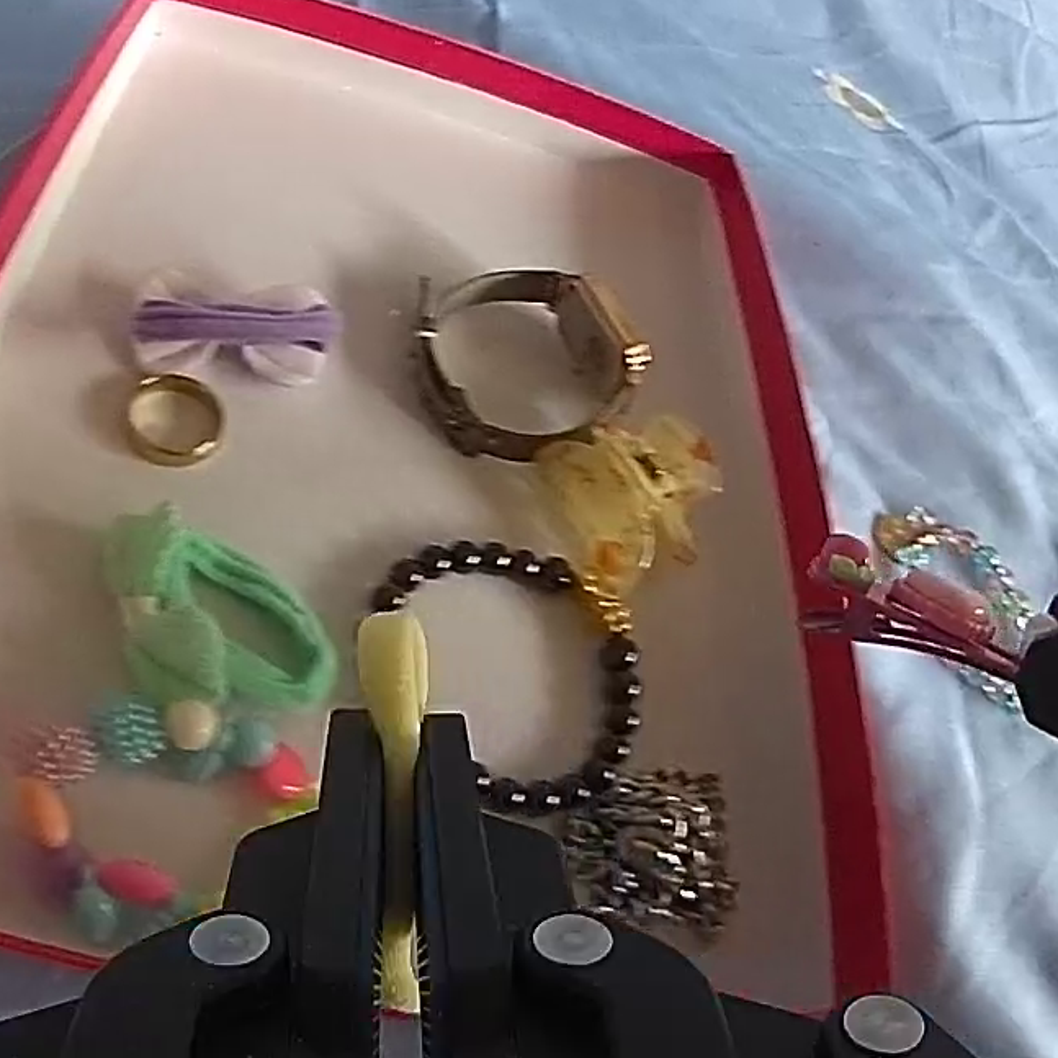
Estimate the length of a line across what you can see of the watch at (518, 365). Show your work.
True span ≈ 6.2 cm
Edge pixels: (412, 365), (650, 365)
Span in pixels = 650 - 412 = 238 px
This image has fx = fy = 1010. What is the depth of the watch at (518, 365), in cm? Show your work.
Depth = focal length * true span / span in pixels = 1010 * 6.2 / 238 = 26.3 cm
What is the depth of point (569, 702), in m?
0.21
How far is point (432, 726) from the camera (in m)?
0.11
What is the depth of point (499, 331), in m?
0.28
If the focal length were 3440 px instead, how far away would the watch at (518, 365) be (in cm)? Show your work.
Depth = focal length * true span / span in pixels = 3440 * 6.2 / 238 = 89.6 cm
